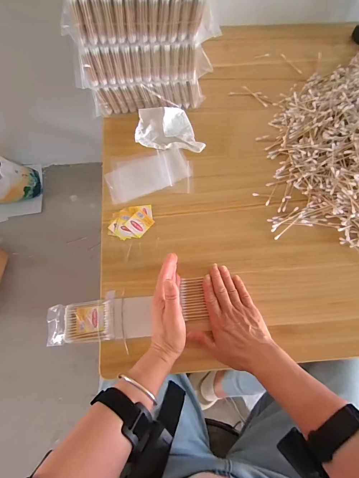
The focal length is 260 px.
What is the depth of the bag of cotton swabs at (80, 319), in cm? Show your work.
Opposite edges: (47, 325), (112, 318)
Actual size ≈ 11.2 cm
Size in pixels = √((112 − 47)² + (325 − 318)²) = 65 px
Distance from the camera = focal length × actual size / size in pixels = 260 × 11.2 / 65 = 44.8 cm
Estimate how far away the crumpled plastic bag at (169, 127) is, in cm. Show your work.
Opposite edges: (134, 138), (205, 144)
Actual size ≈ 15.4 cm
Size in pixels = √((205 − 134)² + (144 − 138)²) = 71 px
Distance from the camera = focal length × actual size / size in pixels = 260 × 15.4 / 71 = 56.4 cm
